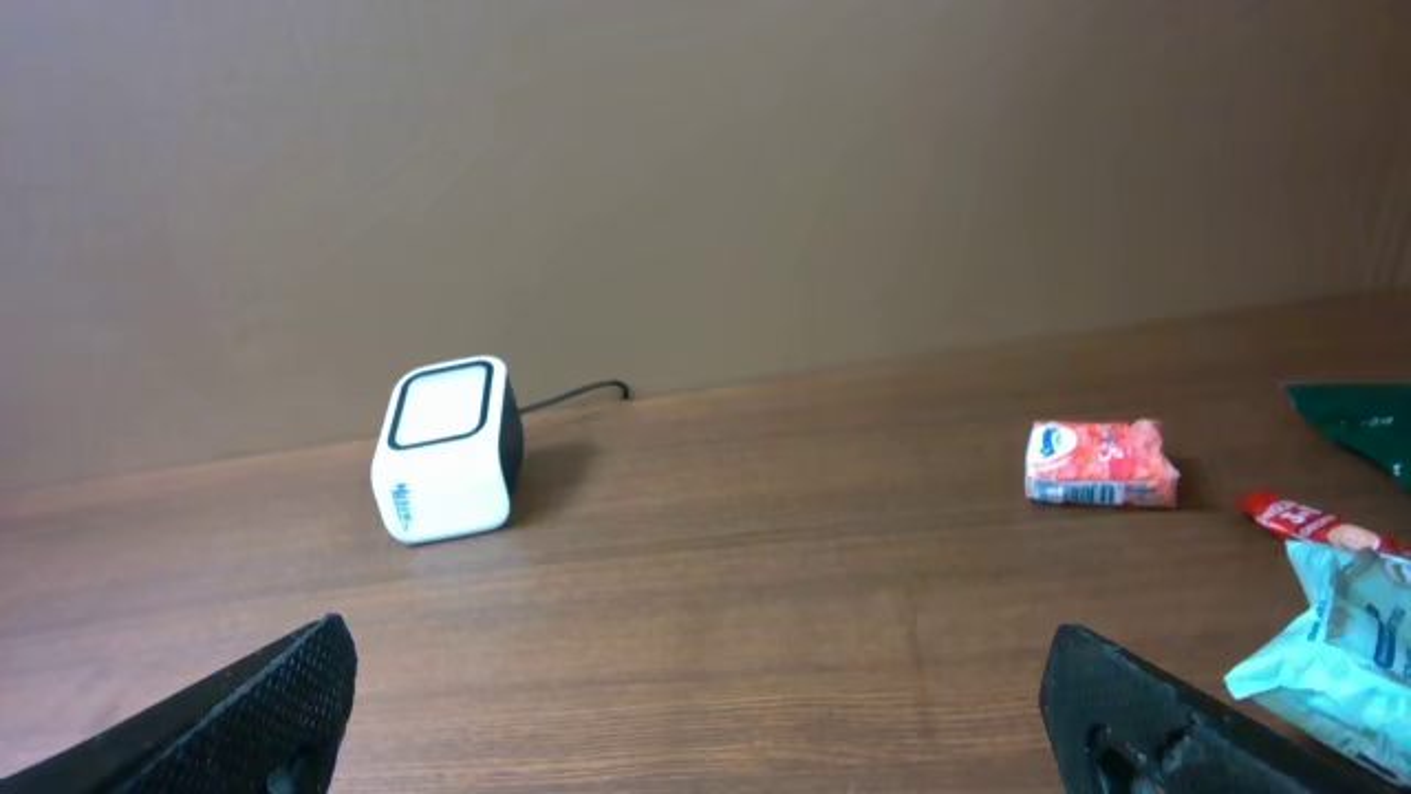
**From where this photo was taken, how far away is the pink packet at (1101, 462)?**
390 mm

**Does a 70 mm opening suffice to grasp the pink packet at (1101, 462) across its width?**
Yes

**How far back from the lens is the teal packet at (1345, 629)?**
271 mm

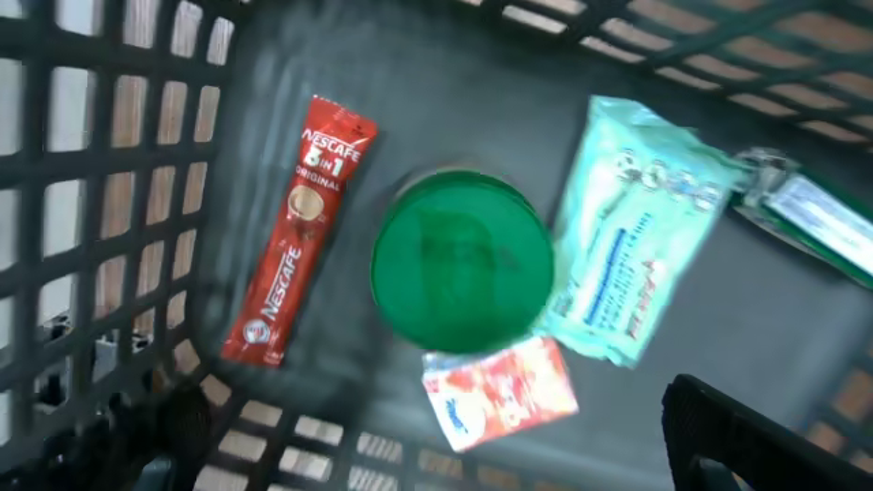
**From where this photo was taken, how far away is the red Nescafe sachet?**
239 mm

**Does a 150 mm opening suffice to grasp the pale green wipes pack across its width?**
Yes

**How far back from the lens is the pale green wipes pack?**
228 mm

